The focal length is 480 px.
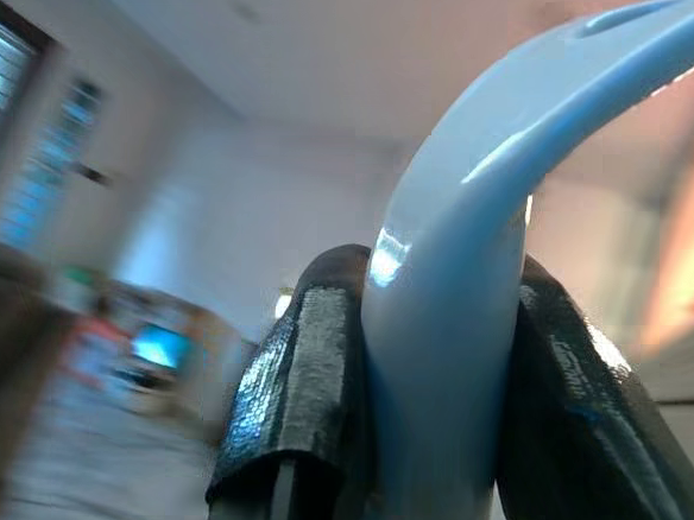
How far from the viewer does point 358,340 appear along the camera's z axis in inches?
2.53

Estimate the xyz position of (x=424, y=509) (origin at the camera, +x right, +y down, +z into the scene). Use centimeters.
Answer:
(1.1, 3.7, 7.0)

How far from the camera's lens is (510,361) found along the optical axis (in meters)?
0.065

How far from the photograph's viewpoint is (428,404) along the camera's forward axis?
0.063 meters

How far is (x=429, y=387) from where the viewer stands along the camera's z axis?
0.062m

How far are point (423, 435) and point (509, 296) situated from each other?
0.073 ft

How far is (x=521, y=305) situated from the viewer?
0.067 m

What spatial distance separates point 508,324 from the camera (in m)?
0.062

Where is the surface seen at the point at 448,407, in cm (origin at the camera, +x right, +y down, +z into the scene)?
(1.3, 2.0, 6.3)

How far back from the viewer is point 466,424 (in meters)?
0.065

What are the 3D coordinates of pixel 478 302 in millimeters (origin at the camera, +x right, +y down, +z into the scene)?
(16, 5, 58)

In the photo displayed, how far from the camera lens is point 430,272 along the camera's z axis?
0.057 metres

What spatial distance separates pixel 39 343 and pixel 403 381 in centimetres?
101.6

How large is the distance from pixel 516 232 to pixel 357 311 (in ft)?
0.078

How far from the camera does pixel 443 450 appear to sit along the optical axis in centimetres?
6.6

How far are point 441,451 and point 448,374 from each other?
0.013m
